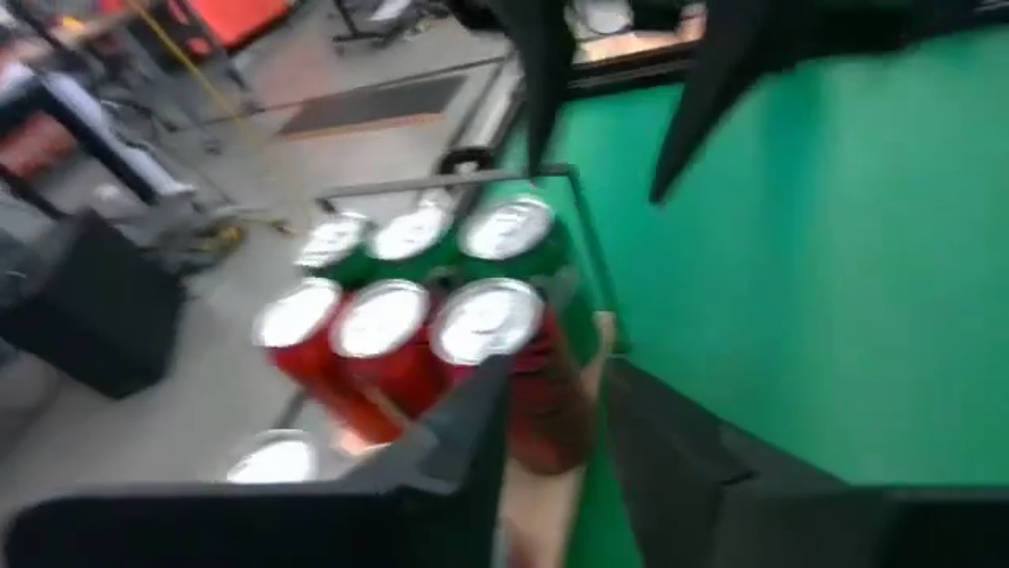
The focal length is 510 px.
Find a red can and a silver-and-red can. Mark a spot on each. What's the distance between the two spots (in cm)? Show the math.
Red can: at (380, 344), depth ≈ 26.4 cm
Silver-and-red can: at (495, 321), depth ≈ 24.8 cm
Difference in the image plane ≈ 6.1 cm
Depth difference = 26.4 - 24.8 = 1.6 cm
Distance = √(difference in the image plane² + depth difference²) = √(6.1² + 1.6²) = 6.3 cm
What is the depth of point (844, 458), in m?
0.30
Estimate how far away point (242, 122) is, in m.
3.78
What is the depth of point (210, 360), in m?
2.04
